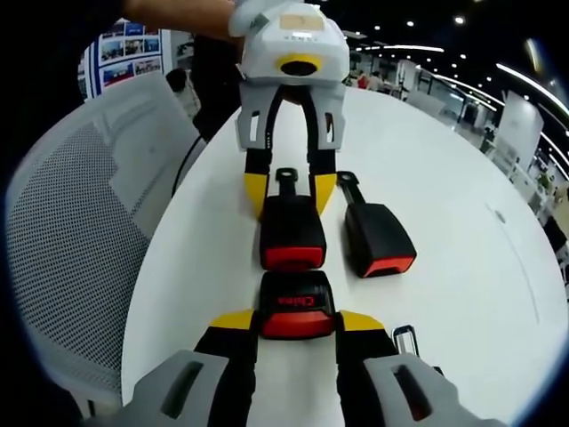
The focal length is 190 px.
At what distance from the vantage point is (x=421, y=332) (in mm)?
114

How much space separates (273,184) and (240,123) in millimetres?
103

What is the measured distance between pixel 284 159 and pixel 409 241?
21.5cm

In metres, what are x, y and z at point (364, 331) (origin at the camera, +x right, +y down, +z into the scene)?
(0.037, 0.055, 0.078)

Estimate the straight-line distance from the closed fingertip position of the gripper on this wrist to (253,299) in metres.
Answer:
0.036

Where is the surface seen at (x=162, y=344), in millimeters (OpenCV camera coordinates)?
(-104, 101, 103)

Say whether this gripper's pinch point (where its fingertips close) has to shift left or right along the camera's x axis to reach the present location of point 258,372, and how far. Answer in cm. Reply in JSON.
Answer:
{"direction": "left", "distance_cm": 2.6}

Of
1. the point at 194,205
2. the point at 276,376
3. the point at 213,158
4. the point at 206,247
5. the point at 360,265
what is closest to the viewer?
the point at 276,376

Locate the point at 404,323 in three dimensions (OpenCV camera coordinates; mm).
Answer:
(97, 87, 122)

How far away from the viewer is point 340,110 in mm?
152

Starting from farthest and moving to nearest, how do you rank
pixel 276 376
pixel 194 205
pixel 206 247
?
1. pixel 194 205
2. pixel 206 247
3. pixel 276 376

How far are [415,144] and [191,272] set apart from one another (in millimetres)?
550

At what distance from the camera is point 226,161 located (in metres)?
0.282

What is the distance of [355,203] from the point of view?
0.183 m

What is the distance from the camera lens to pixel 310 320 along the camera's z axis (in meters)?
0.106

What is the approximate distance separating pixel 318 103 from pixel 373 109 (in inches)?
26.05

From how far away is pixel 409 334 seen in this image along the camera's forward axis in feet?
0.362

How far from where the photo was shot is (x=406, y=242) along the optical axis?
0.142 meters

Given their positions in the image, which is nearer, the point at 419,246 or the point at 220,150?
the point at 419,246

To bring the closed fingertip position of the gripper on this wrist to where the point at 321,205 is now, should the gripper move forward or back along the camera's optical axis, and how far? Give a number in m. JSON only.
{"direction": "forward", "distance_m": 0.060}

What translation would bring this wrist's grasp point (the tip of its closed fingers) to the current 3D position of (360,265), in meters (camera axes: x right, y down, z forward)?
(0.055, -0.025, 0.022)

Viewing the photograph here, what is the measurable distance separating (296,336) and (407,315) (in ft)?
0.331

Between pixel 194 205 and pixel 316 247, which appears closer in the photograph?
pixel 316 247

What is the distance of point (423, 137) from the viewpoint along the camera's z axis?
45.9 cm

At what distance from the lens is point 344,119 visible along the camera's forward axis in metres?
0.156

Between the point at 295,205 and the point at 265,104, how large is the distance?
9.7 centimetres

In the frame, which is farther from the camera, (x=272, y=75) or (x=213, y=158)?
(x=213, y=158)
